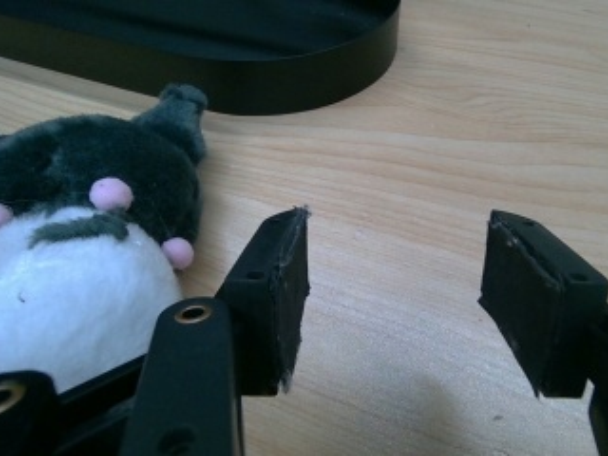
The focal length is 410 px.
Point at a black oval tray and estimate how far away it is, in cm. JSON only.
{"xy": [266, 61], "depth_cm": 18.4}
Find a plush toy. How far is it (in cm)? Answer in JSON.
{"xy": [82, 190], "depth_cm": 11.4}
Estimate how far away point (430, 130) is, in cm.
20.2
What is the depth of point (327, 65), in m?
0.196
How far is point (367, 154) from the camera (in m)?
0.190
